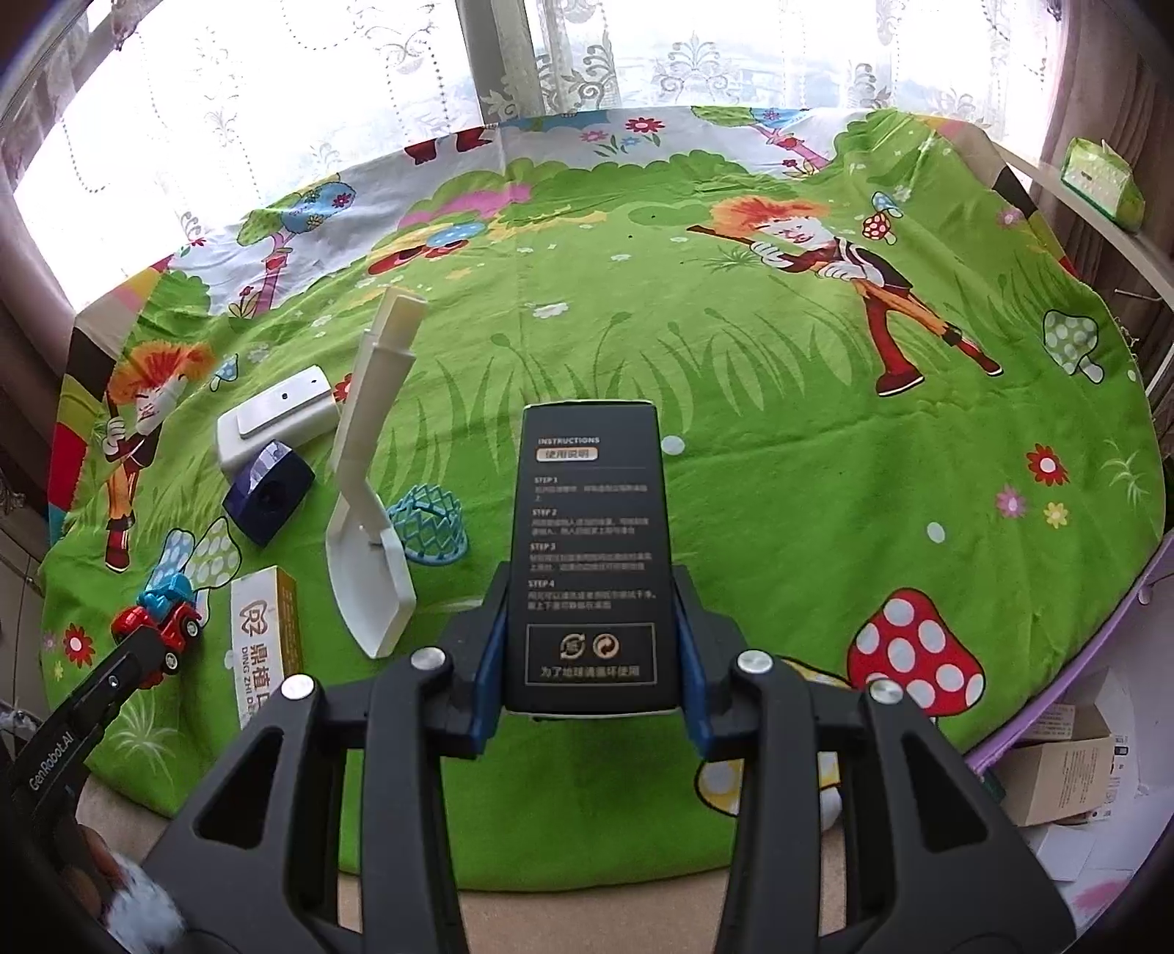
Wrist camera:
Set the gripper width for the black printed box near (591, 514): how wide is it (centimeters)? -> About 3.7 centimeters.
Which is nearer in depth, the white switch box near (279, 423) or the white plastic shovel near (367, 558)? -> Looks like the white plastic shovel.
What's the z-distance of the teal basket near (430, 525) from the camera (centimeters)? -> The camera is 15.5 centimeters from the teal basket near (430, 525).
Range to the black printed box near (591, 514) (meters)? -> 0.107 meters from the camera.
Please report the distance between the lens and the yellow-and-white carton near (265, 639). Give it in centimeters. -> Its depth is about 13.6 centimeters.
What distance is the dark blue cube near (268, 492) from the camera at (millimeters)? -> Roughly 179 millimeters.
